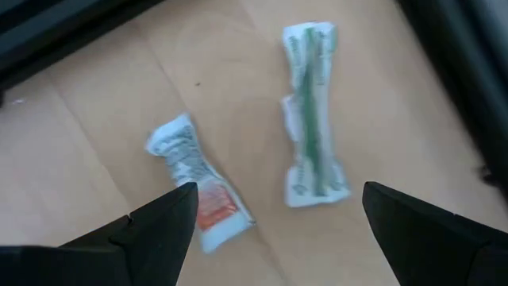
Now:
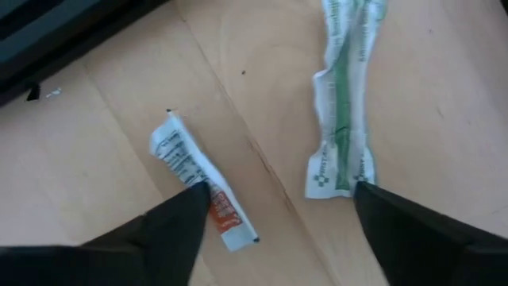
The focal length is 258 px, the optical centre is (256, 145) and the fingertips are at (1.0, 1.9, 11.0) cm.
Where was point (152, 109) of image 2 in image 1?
[115, 123]
